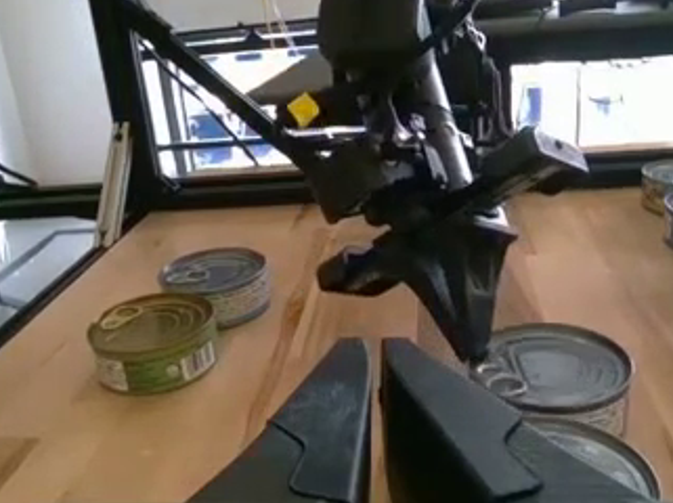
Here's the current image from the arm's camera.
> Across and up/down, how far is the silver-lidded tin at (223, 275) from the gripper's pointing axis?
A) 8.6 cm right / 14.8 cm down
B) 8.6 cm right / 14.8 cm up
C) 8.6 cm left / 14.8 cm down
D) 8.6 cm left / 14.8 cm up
C
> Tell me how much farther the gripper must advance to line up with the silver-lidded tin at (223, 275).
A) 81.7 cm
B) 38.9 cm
B
